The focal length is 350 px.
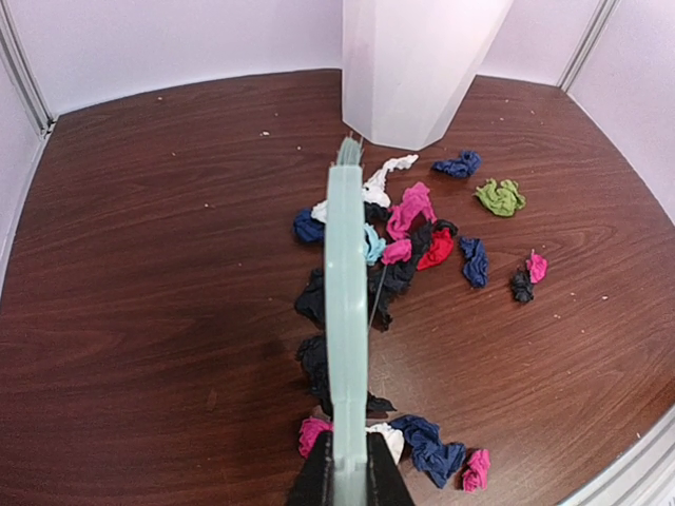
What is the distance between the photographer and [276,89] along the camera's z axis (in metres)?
0.517

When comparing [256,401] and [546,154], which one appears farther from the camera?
[546,154]

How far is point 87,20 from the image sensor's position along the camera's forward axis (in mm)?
360

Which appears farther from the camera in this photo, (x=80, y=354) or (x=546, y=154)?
(x=546, y=154)

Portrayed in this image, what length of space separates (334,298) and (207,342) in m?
0.255

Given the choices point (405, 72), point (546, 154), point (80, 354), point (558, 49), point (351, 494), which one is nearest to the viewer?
point (351, 494)

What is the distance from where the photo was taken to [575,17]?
1.881 feet

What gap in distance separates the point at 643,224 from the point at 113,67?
3.175 feet

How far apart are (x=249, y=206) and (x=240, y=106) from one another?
0.202 m

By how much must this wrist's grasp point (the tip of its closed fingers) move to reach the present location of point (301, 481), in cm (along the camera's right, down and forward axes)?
(-1.1, -0.5, -2.5)

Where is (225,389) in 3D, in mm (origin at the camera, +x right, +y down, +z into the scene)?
(-104, 107, 278)

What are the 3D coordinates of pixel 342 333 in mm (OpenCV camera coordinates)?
(-1, 17, 83)

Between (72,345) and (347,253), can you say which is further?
(72,345)

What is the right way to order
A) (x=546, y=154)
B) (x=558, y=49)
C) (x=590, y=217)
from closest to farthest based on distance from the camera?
(x=590, y=217) < (x=546, y=154) < (x=558, y=49)

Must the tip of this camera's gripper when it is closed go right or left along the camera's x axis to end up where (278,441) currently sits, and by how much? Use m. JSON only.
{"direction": "left", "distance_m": 0.056}

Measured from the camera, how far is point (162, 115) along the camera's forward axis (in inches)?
17.98

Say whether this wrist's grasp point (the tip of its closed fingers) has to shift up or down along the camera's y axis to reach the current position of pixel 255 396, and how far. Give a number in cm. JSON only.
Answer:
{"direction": "down", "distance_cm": 5.9}

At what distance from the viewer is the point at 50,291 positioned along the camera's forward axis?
292 millimetres

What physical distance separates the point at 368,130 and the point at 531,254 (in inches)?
10.44

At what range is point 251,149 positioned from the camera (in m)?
0.433

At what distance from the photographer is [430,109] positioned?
40.9 centimetres

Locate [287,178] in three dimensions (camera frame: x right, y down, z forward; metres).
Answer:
(-0.071, -0.102, 0.412)

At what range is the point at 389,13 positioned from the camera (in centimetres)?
30.3

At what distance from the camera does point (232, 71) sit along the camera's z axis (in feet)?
1.747

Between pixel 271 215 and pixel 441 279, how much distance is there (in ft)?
0.641

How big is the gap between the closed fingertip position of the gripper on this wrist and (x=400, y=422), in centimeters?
20.4

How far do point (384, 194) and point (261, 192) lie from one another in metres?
0.143
